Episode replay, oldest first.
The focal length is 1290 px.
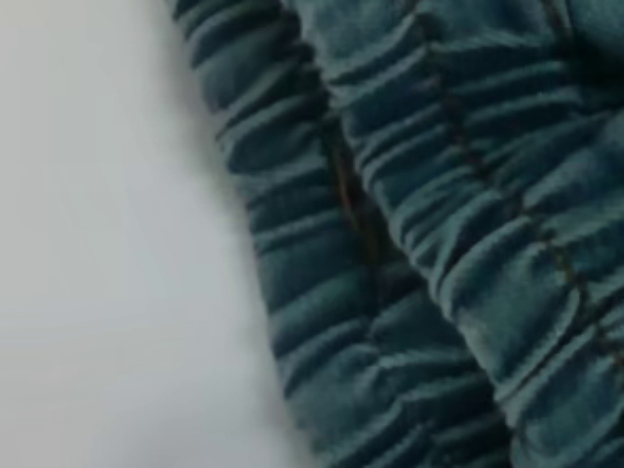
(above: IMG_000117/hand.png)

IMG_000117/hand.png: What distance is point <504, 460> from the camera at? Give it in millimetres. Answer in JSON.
{"estimate_mm": 201}
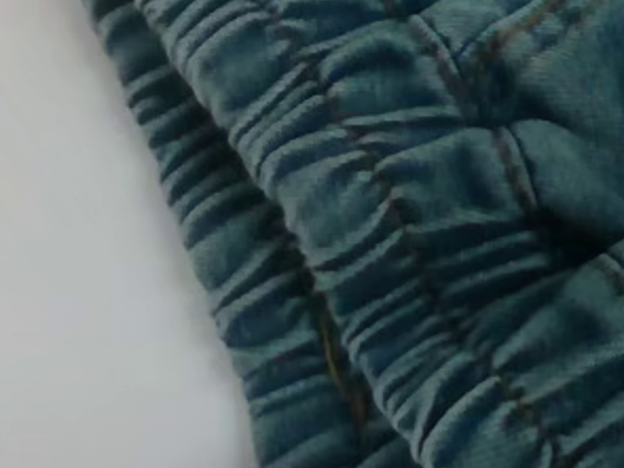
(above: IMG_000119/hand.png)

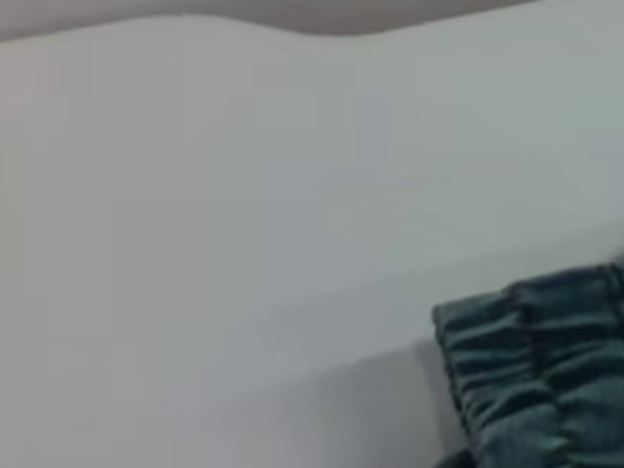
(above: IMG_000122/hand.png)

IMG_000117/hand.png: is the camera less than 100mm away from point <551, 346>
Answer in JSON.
{"estimate": false}
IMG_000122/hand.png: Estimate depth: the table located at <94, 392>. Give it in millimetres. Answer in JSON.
{"estimate_mm": 313}
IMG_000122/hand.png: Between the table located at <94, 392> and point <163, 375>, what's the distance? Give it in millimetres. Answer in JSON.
{"estimate_mm": 17}
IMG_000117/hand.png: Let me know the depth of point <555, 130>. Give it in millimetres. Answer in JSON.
{"estimate_mm": 203}
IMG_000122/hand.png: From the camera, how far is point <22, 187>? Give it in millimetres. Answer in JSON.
{"estimate_mm": 357}
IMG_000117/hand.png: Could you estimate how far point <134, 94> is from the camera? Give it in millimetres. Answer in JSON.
{"estimate_mm": 229}
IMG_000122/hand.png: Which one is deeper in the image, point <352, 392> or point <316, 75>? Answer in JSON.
{"estimate": "point <316, 75>"}
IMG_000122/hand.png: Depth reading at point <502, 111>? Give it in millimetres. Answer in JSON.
{"estimate_mm": 360}
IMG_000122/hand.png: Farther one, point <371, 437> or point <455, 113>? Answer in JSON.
{"estimate": "point <455, 113>"}
